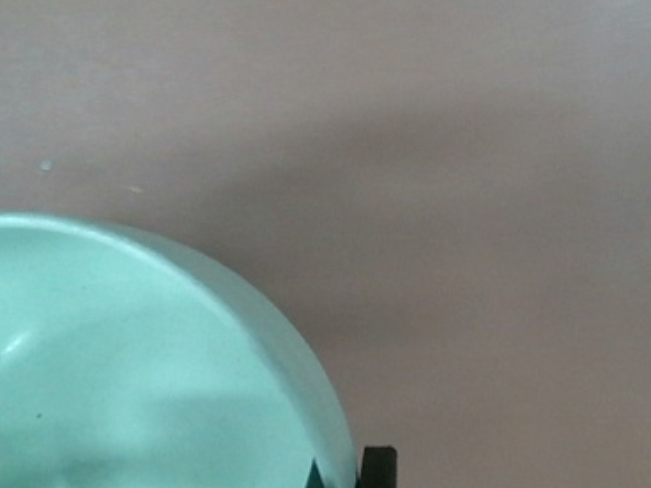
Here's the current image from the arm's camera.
Query: So how far away from us is the spot at <179, 234> in this picture (inches)? Digits only.
Result: 16.2
Query: how far is the spot at <2, 149> from the spot at <375, 375> in real life
Answer in inches. Digits only.
Result: 10.3
Query: the depth at the spot at <547, 418> (inches)? Digits only.
Result: 14.7
Query: Farther one, the spot at <2, 149> or the spot at <237, 43>?
Result: spot at <2, 149>
Query: How far apart are the spot at <179, 234> and the spot at <395, 435> in real space, point to point (inches)? Digits only.
Result: 6.8
